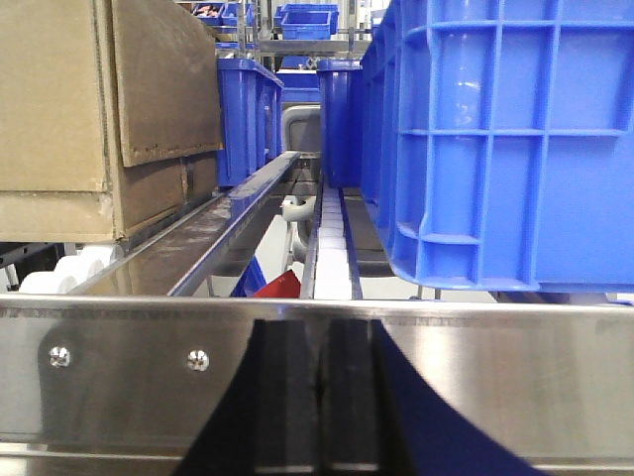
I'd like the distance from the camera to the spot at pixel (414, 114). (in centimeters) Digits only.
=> 27.2
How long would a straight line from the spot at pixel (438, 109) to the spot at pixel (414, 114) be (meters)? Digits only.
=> 0.019
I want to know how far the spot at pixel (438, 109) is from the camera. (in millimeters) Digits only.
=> 255
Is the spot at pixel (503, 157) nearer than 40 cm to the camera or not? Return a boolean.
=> true
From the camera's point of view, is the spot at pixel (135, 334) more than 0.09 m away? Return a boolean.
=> true
